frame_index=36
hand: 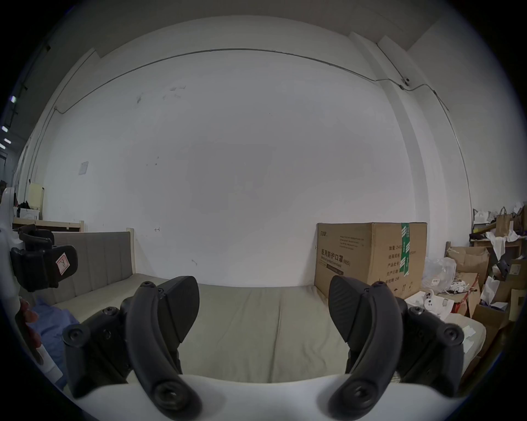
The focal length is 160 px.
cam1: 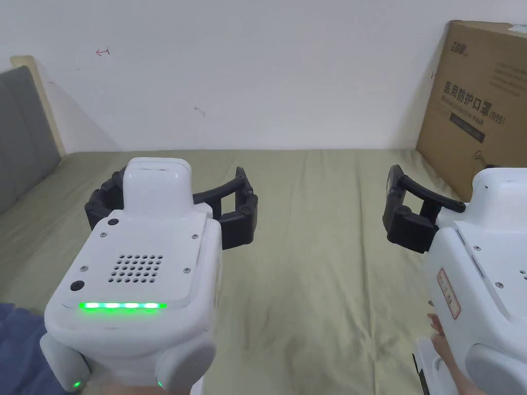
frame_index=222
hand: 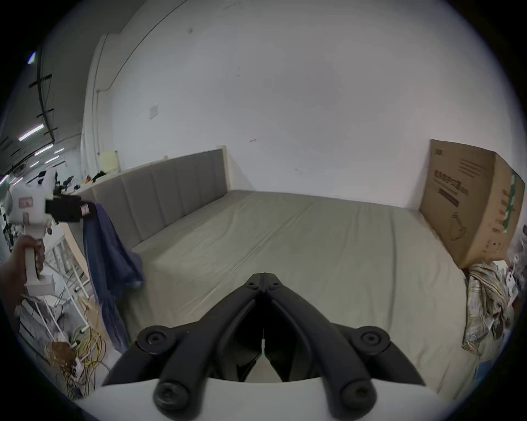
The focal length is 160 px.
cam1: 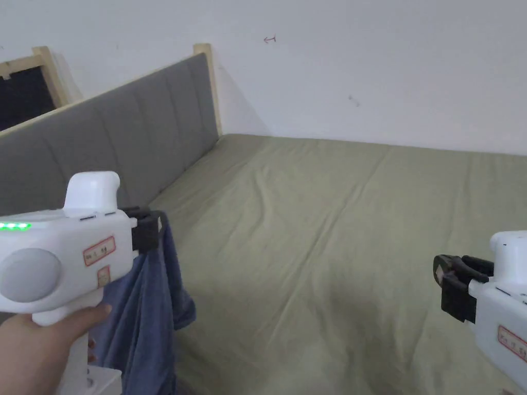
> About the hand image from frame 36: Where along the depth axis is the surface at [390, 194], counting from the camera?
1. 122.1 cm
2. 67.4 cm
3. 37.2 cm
1
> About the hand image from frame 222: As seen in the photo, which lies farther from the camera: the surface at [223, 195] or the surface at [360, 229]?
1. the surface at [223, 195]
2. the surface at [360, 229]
1
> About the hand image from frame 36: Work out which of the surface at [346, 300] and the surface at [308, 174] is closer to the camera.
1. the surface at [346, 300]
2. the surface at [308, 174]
1
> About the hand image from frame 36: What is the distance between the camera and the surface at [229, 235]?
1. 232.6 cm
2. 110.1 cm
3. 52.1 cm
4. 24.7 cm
2
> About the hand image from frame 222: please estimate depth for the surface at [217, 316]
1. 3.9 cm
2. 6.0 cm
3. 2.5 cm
2
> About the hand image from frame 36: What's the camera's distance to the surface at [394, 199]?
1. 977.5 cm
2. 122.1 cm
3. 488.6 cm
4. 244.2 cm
2
